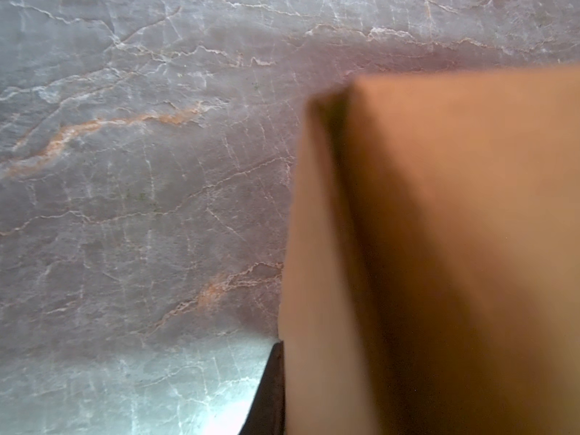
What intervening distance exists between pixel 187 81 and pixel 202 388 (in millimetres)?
167

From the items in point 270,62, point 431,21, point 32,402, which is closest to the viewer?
point 32,402

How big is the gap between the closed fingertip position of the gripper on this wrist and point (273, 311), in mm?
50

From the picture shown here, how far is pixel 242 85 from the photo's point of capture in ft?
0.527

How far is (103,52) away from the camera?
0.148 m

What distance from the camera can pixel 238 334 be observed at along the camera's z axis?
5.43 inches

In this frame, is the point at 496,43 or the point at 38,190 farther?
the point at 496,43

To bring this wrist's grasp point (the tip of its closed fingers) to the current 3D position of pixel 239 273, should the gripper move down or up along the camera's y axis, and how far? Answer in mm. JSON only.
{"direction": "up", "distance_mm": 20}

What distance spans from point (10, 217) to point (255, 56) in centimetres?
16.1

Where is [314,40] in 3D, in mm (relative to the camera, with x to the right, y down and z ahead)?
(17, -119, 176)

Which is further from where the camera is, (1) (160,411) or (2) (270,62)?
(2) (270,62)

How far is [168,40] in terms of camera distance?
0.512ft

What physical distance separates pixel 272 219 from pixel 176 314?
72 mm

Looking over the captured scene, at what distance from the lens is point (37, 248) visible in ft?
0.417

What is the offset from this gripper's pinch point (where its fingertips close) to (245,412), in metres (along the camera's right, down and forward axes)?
(-0.024, 0.048, 0.038)

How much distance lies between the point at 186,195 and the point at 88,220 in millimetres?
51

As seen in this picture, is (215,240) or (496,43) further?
(496,43)

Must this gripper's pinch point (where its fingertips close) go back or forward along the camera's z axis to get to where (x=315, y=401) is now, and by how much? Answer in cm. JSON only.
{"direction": "back", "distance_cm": 2.7}

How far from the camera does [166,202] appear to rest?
142 millimetres

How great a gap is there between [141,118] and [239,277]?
10.5cm

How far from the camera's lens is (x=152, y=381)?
127 millimetres

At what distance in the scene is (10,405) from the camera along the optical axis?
0.381 ft

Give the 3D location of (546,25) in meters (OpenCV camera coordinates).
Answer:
(0.240, -0.167, 0.224)

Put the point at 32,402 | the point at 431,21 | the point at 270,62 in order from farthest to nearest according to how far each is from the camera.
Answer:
the point at 431,21 > the point at 270,62 > the point at 32,402

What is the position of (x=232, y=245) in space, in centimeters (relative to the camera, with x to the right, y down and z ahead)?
(-3.4, 1.6, 14.4)

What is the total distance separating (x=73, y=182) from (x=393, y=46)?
0.759ft

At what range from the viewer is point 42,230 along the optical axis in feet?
0.422
